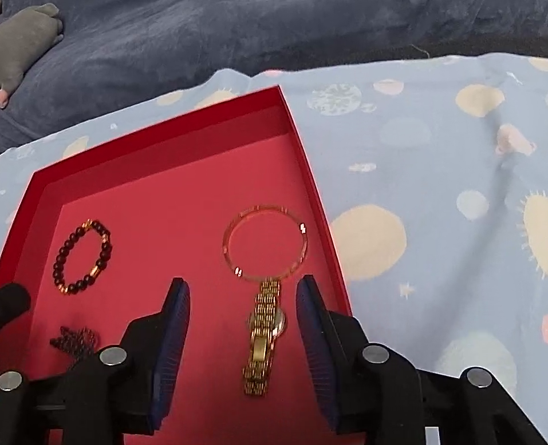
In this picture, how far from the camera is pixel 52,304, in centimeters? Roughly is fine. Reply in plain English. Pixel 52,304 is at a depth of 24 centimeters.
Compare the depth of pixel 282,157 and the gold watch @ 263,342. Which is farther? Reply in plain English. Between pixel 282,157 and the gold watch @ 263,342, the one lying at greater depth is pixel 282,157.
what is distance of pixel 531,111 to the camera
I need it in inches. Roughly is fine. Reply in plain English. The range from the camera to pixel 531,111 is 9 inches.
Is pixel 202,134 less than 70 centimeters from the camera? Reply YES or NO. YES
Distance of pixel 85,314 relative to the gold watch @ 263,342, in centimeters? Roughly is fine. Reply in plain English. The 3D distance between the gold watch @ 263,342 and pixel 85,314 comes to 14 centimeters.
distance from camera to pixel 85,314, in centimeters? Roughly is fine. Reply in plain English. Pixel 85,314 has a depth from the camera of 23 centimeters.
